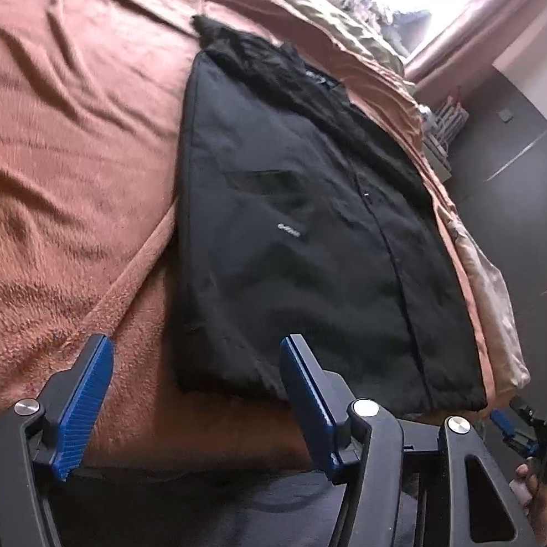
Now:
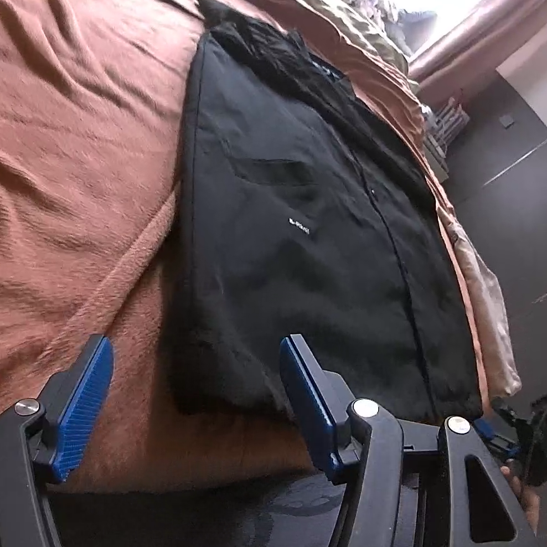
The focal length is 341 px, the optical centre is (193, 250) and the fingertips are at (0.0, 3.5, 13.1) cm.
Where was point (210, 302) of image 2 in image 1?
[205, 298]
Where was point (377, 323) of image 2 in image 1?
[372, 319]
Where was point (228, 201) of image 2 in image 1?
[222, 211]
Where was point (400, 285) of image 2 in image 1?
[393, 281]
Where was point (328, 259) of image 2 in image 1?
[320, 260]
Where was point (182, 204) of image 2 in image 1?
[180, 215]
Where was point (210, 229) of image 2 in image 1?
[205, 236]
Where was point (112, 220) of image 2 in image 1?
[119, 231]
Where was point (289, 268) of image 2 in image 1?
[280, 269]
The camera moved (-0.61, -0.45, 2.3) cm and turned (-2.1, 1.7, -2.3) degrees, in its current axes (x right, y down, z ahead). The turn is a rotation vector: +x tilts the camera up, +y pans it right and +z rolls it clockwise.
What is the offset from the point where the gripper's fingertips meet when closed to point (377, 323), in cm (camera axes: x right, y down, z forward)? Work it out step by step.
Same point in image 1: (372, 319)
Lens distortion: too large to triangulate
Depth by eye ≈ 20.8 cm
Right of the camera ≈ 12.8 cm
Down from the camera ≈ 5.0 cm
From the fingertips = (right, down, depth) - fingertips = (12.8, 5.0, 20.8) - (0.0, 3.5, 13.1) = (12.8, 1.5, 7.7) cm
Between the fingers? no
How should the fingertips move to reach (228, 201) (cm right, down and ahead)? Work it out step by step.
Same point in image 1: (222, 211)
Lens distortion: small
Corrected for the turn = (222, 211) rotated by (2.1, -1.7, 2.3) degrees = (214, 199)
Shift in x = 214 - 228 = -14 px
Pixels from centre = 214 - 193 = 21 px
Depth = (focal length * move right - pixels from centre * move ahead) / shift = (341 * (-0.61) - 21 * 2.3) / (-14) = (-208.01 - 48.3) / (-14) = -256.31 / (-14) = 18.3 cm
Right of the camera = (x - centre x) * depth / focal length = (228 - 193) * 18.3 / 341 = 1.9 cm
Down from the camera = (y - centre y) * depth / focal length = (201 - 250) * 18.3 / 341 = -2.6 cm
From the fingertips = (right, down, depth) - fingertips = (1.9, -2.6, 18.3) - (0.0, 3.5, 13.1) = (1.9, -6.1, 5.2) cm
Between the fingers? no
